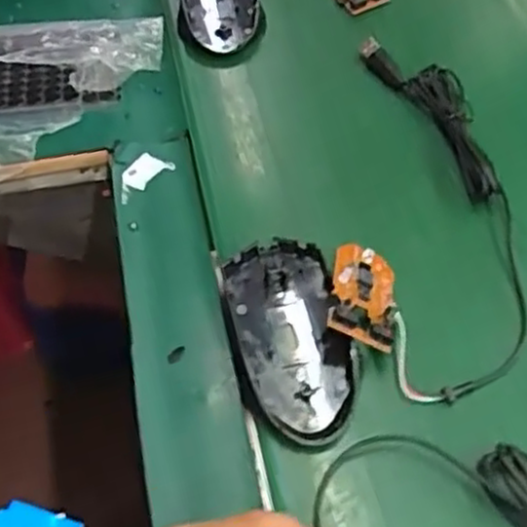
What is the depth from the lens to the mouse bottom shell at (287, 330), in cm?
38.8
